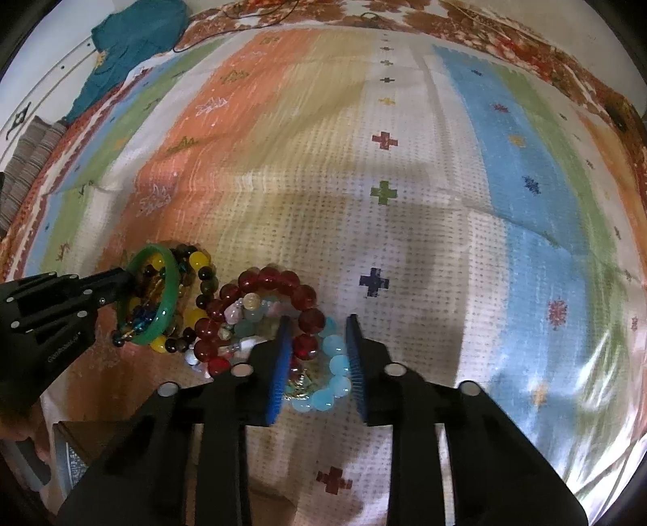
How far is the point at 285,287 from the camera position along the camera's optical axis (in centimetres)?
13.0

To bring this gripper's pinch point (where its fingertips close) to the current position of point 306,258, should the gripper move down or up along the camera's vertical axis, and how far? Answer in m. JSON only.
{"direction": "up", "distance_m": 0.040}

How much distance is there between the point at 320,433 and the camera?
0.363ft

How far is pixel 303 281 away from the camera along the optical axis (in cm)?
14.1

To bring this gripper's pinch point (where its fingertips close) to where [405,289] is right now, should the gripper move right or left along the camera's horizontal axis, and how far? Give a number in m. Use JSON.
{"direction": "right", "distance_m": 0.044}

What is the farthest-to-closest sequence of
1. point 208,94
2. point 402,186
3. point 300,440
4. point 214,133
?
point 208,94 > point 214,133 > point 402,186 > point 300,440

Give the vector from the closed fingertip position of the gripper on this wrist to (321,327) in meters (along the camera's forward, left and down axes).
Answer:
(-0.008, 0.002, -0.005)

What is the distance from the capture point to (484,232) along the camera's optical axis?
0.130 meters

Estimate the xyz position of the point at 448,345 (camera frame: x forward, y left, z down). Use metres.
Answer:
(0.117, -0.067, 0.044)

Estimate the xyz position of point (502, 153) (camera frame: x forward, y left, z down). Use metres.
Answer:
(0.167, -0.165, -0.101)

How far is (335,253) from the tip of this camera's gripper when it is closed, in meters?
0.046

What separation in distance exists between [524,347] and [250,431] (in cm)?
17.3

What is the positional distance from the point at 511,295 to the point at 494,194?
0.080 metres

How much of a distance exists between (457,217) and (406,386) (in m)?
0.112

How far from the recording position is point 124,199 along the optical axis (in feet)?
0.594

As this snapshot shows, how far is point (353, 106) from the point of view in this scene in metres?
0.192

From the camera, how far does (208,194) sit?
0.563ft

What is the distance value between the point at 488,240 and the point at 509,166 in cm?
10.2

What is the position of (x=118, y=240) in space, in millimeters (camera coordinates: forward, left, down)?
(165, 182, -22)

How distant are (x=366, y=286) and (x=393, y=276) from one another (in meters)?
0.016

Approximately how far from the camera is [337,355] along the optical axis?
12.3cm

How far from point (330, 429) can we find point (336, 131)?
0.206 m

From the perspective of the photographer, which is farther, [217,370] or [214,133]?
[214,133]

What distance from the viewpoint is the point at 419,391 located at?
64mm

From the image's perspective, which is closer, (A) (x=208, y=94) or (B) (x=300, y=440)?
(B) (x=300, y=440)

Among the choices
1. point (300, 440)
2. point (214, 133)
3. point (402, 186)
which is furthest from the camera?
point (214, 133)

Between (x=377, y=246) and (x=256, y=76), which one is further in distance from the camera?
(x=256, y=76)
